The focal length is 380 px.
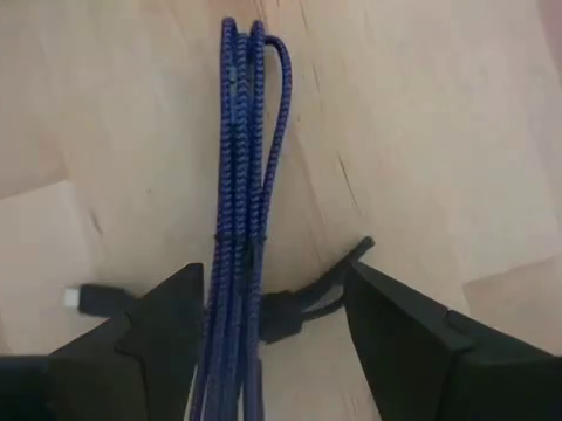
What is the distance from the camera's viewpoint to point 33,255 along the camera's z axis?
13.7cm

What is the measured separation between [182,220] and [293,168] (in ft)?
0.157

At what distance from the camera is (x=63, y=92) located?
0.142 m

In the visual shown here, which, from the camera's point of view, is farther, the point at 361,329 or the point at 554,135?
the point at 554,135

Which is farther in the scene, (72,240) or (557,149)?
(557,149)

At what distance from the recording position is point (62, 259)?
13.8 centimetres

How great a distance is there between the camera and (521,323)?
15.7cm

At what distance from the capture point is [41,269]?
137 millimetres

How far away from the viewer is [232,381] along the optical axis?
0.394 feet

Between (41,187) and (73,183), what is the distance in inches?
0.49

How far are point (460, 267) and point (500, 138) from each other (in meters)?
0.054

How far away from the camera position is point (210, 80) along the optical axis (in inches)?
5.84

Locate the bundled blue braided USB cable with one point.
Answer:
(244,164)

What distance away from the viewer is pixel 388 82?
0.513 ft

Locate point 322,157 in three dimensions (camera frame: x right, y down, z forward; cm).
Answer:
(1.6, -2.1, 15.2)

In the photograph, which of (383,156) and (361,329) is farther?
(383,156)

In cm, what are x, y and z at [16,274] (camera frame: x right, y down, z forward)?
(-10.2, 2.5, 13.6)

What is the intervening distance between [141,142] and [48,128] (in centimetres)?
3.7
